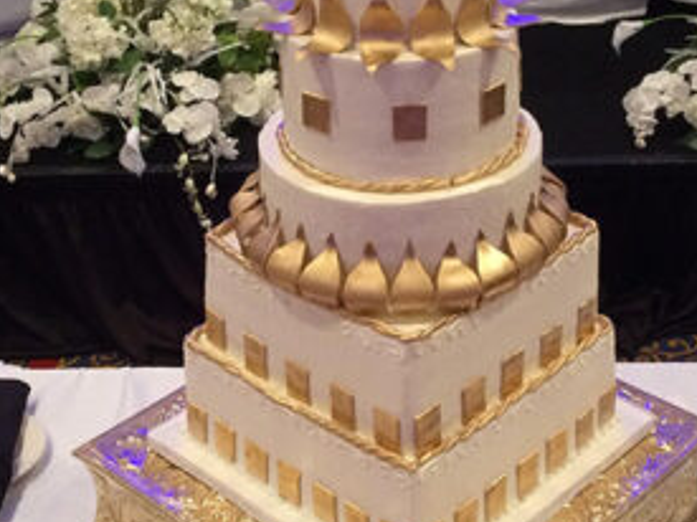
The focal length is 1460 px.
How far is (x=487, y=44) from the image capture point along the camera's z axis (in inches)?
50.0

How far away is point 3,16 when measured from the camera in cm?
334

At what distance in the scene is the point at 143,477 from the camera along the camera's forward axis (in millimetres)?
1538

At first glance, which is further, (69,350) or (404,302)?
(69,350)

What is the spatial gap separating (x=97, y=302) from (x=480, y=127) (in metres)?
1.82

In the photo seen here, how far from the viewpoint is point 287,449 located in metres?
1.44

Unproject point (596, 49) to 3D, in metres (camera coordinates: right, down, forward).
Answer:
(0.56, -0.48, 3.29)

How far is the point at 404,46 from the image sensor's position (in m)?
1.25

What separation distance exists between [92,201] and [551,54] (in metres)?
1.09

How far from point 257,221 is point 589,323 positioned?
0.37 m

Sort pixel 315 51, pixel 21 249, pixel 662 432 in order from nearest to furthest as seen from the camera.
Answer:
pixel 315 51, pixel 662 432, pixel 21 249

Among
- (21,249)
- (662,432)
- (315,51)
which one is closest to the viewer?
(315,51)

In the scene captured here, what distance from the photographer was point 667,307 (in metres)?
3.07

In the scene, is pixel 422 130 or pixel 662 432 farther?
pixel 662 432

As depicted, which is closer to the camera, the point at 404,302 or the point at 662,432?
the point at 404,302

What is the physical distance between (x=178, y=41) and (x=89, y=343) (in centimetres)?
66

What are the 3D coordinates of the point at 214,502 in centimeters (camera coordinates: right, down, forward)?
(-14, 25, 151)

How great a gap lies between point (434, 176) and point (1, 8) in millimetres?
2253

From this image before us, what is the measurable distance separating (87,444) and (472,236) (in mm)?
523

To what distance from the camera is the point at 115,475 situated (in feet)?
5.04

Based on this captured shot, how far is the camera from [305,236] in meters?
1.35

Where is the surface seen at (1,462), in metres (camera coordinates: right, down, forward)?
(-0.40, 0.23, 1.69)

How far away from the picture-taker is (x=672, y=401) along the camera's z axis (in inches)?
72.3
